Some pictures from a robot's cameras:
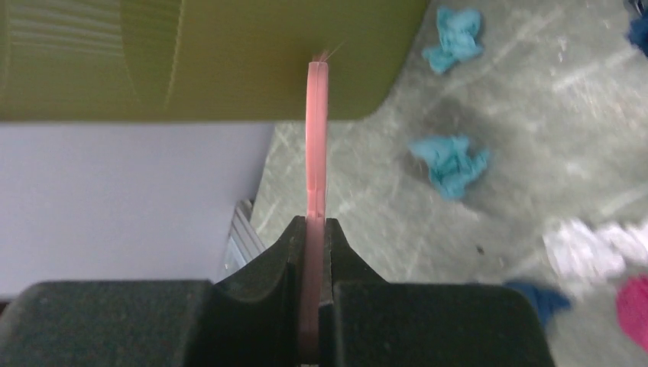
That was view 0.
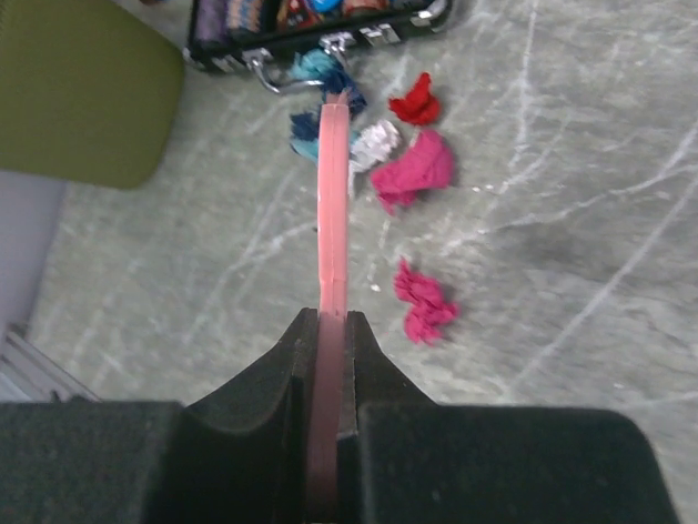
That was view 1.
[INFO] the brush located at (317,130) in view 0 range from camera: 0.152 m
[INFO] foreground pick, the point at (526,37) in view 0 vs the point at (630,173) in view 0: the point at (630,173) in view 0
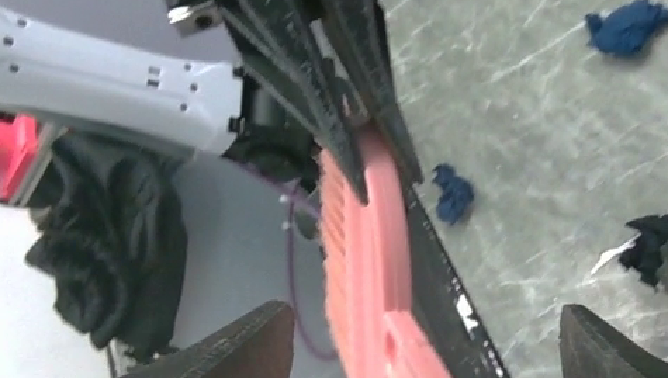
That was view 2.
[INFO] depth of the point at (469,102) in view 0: 0.260 m
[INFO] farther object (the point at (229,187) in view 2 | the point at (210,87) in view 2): the point at (229,187) in view 2
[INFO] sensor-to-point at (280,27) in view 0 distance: 0.217 m
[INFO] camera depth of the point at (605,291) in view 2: 0.396 m
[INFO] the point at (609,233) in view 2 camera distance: 0.404 m
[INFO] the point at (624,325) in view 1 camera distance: 0.335 m
